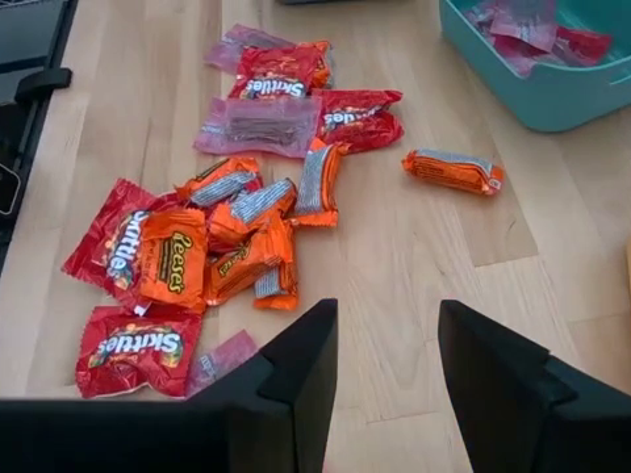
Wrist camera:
Alignment to the pink packet @ (250, 125), two components please: lateral and vertical. Report lengths in meters. Tell me briefly.
Move 0.103 m to the left and 0.018 m up to align with the pink packet @ (250, 125).

How much left-right adjustment before the fingers are lined up with the orange candy packet @ (458, 171)? Report lengths in meters. Tell me briefly.
Maybe 0.070 m to the right.

In the approach direction, what's the distance between the fingertips and the pink packet @ (250, 125)? Report lengths in meters. Tell me briefly.
Something like 0.300 m.

The orange candy packet @ (458, 171): how far in front of the fingers, along the direction the hand points? Report lengths in meters. Tell me briefly.
Something like 0.221 m.

